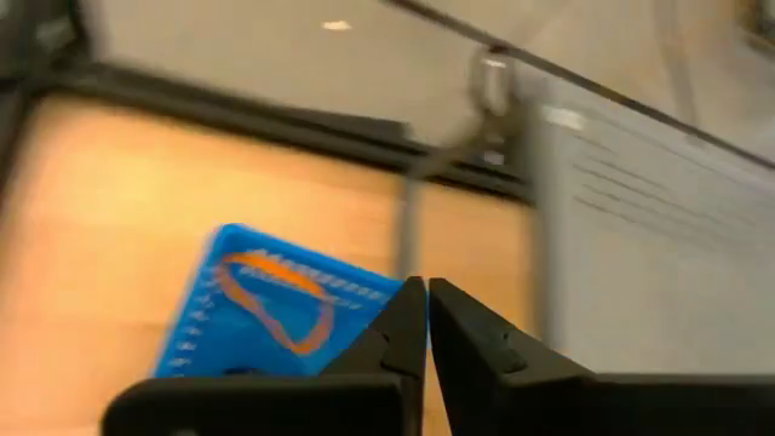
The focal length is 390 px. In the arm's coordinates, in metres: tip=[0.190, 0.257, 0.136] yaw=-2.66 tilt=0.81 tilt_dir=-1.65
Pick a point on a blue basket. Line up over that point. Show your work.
Blue basket: pixel (281, 307)
Going straight down, the gripper lands at: (292, 320)
Gap right in the picture ≈ -0.007 m
Gap up in the picture ≈ 0.008 m
Picture right, in the arm's axes = (cos(yaw), sin(yaw)) = (cos(-2.66), sin(-2.66)) = (-0.886, -0.463)
Picture up, in the arm's axes = (-sin(yaw), cos(yaw)) = (0.463, -0.886)
Move = gap right × picture right + gap up × picture up = -0.007 × (-0.886, -0.463) + 0.008 × (0.463, -0.886) = (0.010, -0.004) m
Goal = tip + move = (0.190, 0.257) + (0.010, -0.004) = (0.200, 0.253) m
Distance to move = √(0.010² + (-0.004)²) = 0.011 m
Lined up to begin with (within 0.02 m)? 0.011 < 0.02, so yes
